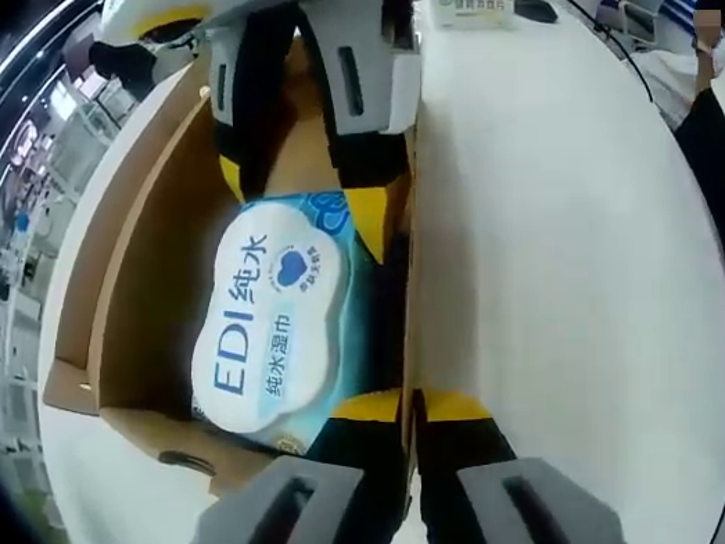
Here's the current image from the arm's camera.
If you measured straight from the spot at (255,414) to the spot at (564,344) with a ruler, what would you get? Reply in plain English.
Answer: approx 6.3 inches
distance from camera to the white table at (569,271)? Reply in plain English.
Answer: 5.7 inches from the camera.
For this image, determine the depth of the spot at (417,415). Reply in plain English.
Answer: Close to 3.4 inches.
I'm trying to figure out how much farther back the spot at (564,344) is than the spot at (255,414). Any idea? Reply in plain English.
Answer: Close to 1.1 inches.
Depth order question: does the spot at (431,299) come after the spot at (327,332) going away from the camera? Return a boolean.
Answer: True
Work out how far the spot at (344,426) is from the camera's viewpoint. Reply in plain English.
Answer: Looks like 3.1 inches.
